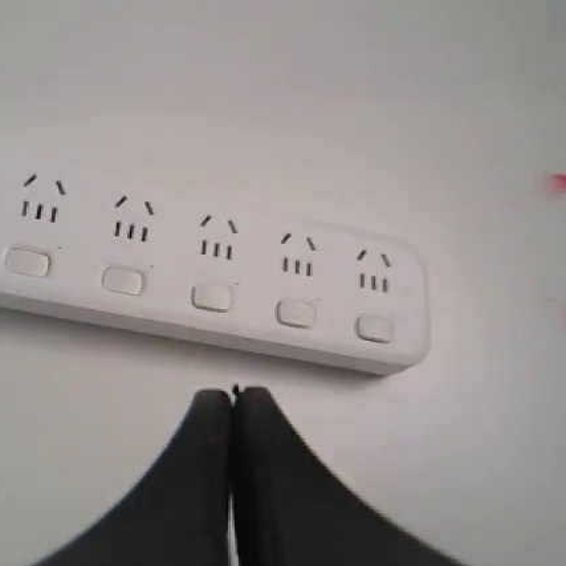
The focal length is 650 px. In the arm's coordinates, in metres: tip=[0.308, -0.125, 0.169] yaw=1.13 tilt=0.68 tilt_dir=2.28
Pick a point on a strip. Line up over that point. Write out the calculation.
Strip: pixel (167, 257)
Spot straight below the gripper: (99, 459)
Offset right in the image ~ 0.024 m
Offset up in the image ~ 0.088 m
Image right, in the arm's axes = (cos(yaw), sin(yaw)) = (cos(1.13), sin(1.13)) = (0.427, 0.904)
Image up, in the arm's axes = (-sin(yaw), cos(yaw)) = (-0.904, 0.427)
Move = offset right * image right + offset up * image up = 0.024 * (0.427, 0.904) + 0.088 * (-0.904, 0.427) = (-0.069, 0.059) m
Target = tip + move = (0.308, -0.125) + (-0.069, 0.059) = (0.239, -0.066) m
Length of the move = sqrt((-0.069)**2 + 0.059**2) = 0.091 m
Lined up before moving (within 0.02 m)? 0.091 >= 0.02, so no
